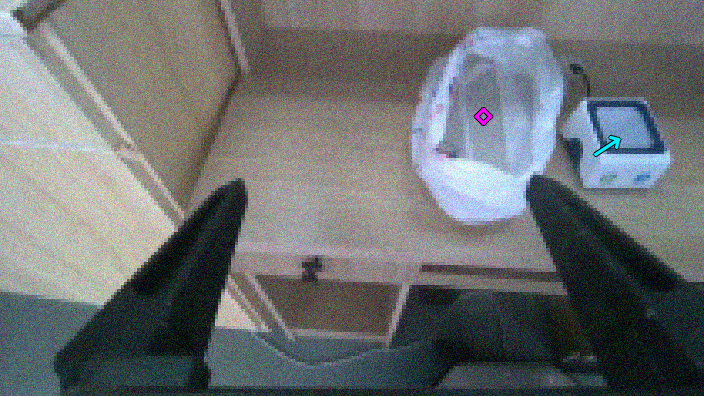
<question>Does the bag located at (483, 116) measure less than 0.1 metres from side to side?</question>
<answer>No</answer>
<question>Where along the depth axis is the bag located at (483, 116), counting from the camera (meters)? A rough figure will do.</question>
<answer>About 0.58 metres from the camera.</answer>
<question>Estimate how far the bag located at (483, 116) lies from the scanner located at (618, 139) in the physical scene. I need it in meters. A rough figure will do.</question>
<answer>My estimate is 0.18 metres.</answer>
